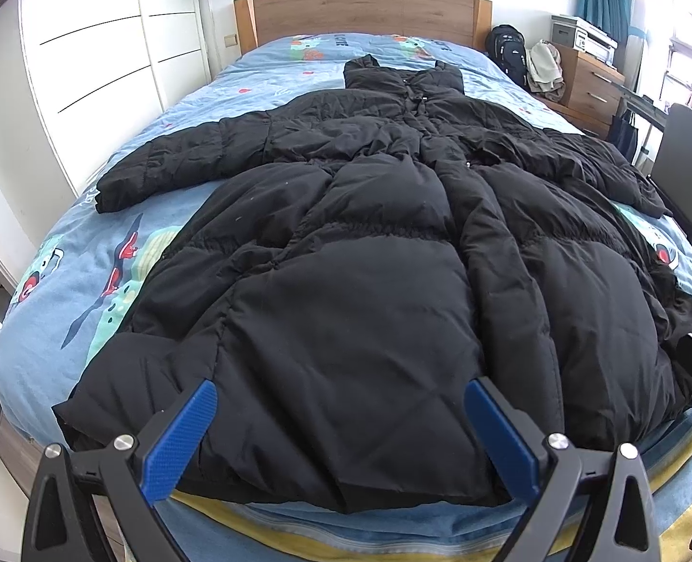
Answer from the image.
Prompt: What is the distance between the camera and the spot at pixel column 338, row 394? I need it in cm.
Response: ~13.6 cm

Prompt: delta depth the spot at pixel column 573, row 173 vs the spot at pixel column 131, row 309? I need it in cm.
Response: ~8.6 cm

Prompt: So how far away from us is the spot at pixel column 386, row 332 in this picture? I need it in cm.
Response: ~15.4 cm

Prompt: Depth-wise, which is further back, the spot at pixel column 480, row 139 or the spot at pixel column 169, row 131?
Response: The spot at pixel column 169, row 131

